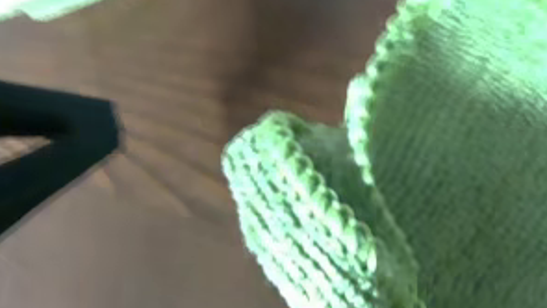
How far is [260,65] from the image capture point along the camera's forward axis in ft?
0.965

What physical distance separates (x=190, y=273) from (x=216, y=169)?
0.052 metres

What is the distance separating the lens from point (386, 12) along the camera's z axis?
243 mm

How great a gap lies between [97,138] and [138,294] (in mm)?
147

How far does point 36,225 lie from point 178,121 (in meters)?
0.152

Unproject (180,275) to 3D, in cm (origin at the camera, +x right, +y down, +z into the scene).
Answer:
(-4.4, 5.9, 30.7)

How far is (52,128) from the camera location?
206mm

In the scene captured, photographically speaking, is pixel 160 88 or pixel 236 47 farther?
pixel 160 88

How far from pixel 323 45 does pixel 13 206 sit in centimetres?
13.8

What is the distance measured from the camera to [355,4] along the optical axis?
257 millimetres

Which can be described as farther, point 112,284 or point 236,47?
point 112,284

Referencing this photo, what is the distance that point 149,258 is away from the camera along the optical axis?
329 mm

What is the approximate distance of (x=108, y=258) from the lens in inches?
14.02

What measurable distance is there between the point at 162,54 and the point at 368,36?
15.0 centimetres

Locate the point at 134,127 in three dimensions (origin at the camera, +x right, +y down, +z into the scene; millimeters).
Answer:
(-78, -16, 363)

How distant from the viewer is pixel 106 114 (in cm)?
20.9

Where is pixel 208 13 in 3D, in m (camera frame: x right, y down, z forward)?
(-0.034, -0.076, 0.333)

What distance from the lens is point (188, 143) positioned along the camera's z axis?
32.3 centimetres

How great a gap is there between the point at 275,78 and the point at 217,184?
0.059 metres

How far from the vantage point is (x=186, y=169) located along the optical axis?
320 millimetres
